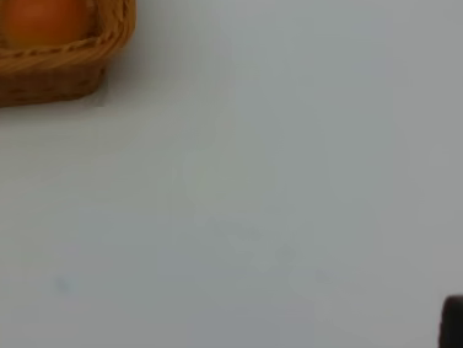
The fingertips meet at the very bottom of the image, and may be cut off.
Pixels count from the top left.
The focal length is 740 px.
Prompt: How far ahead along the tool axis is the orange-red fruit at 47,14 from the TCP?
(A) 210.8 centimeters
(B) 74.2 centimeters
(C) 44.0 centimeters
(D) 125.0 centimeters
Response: C

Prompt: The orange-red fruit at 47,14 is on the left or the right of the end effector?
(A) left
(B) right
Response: A

